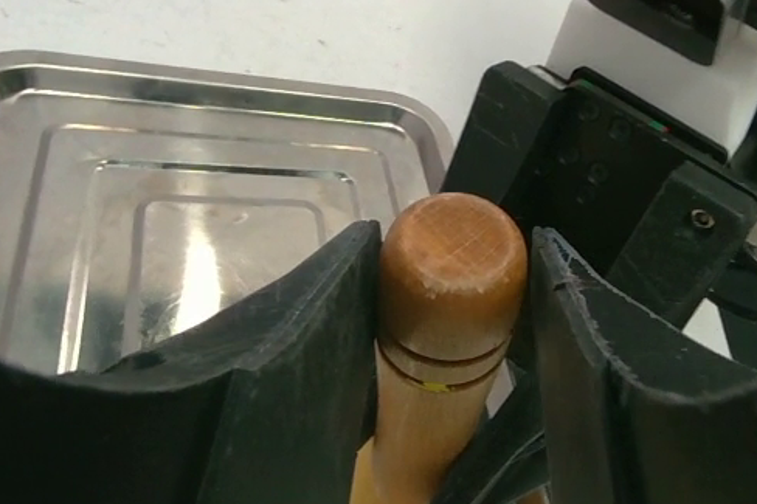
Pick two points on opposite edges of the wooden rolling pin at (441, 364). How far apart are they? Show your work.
True size ~ 2.3 cm
Endpoints: (378, 356), (496, 371)
Size in pixels = sqrt((496 - 378)**2 + (371 - 356)**2) = 119 px
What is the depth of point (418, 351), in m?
0.12
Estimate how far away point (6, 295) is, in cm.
26.8
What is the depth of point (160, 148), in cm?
34.6
